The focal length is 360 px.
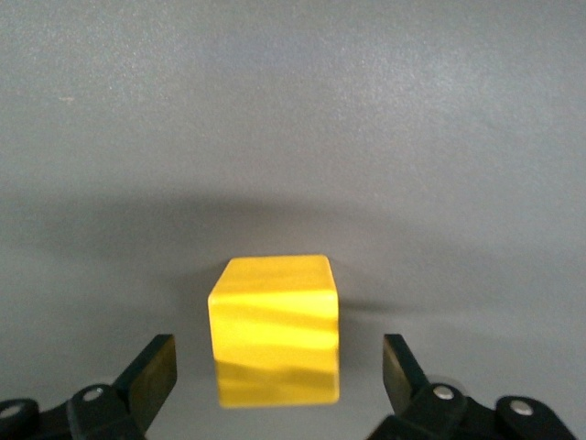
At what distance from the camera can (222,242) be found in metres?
0.18

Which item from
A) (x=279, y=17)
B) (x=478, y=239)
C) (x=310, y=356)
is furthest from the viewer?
(x=478, y=239)

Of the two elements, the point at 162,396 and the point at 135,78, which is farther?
the point at 135,78

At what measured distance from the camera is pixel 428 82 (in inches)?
6.70

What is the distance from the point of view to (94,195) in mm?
177

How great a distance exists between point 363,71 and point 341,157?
0.04m

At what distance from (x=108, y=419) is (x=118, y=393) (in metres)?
0.02

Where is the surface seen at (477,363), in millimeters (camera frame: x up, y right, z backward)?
(-80, 102, -197)

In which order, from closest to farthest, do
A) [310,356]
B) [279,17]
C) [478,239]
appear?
[310,356]
[279,17]
[478,239]

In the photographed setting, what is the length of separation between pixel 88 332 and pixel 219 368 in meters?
0.10

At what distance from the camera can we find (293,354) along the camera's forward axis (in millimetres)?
136

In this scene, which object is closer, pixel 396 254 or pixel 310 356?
pixel 310 356

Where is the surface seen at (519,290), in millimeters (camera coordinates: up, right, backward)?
(-37, 121, -190)

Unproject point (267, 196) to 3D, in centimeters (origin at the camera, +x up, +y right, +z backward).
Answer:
(1.2, -1.4, -17.9)

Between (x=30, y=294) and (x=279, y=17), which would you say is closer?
(x=279, y=17)

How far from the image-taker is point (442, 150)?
0.577ft

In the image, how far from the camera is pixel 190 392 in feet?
0.65

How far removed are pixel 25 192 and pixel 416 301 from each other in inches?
8.24

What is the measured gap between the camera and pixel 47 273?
184 mm

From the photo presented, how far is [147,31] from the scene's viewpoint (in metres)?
0.16

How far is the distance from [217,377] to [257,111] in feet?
0.39

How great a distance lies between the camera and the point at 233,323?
0.434ft

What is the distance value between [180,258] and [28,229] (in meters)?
0.08
